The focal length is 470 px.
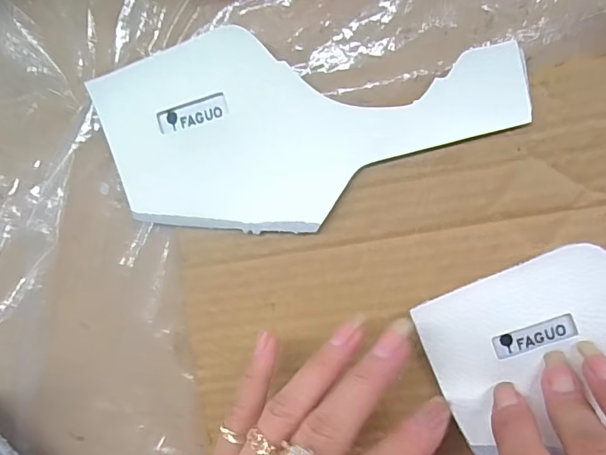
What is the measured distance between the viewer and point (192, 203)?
0.229m

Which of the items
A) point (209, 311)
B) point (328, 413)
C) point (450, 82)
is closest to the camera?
point (328, 413)

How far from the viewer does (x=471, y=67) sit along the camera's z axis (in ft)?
0.654

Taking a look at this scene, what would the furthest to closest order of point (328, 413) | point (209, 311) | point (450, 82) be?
point (209, 311) → point (450, 82) → point (328, 413)

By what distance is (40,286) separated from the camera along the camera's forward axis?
254mm

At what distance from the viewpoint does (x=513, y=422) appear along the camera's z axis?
0.577 ft

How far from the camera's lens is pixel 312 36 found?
224 mm

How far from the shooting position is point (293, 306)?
0.734ft

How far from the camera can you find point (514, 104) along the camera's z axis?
0.649 ft

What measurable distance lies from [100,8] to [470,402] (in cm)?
25.5

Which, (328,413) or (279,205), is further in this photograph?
(279,205)

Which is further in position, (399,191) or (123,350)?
(123,350)

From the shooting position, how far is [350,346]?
186mm

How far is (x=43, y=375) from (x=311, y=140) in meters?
0.187

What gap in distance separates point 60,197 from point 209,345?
11.1cm

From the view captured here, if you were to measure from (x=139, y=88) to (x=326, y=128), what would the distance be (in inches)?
3.65

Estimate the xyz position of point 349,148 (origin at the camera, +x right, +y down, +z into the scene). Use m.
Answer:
(0.021, -0.036, 0.213)

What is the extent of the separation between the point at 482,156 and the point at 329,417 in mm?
128

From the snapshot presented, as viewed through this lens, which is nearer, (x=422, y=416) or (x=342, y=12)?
(x=422, y=416)

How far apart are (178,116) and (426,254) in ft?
0.441

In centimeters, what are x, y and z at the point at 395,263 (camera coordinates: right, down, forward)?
(4.3, 1.7, 21.3)

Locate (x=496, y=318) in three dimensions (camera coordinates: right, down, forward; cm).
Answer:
(8.5, 4.0, 20.1)

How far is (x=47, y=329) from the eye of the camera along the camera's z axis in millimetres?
252
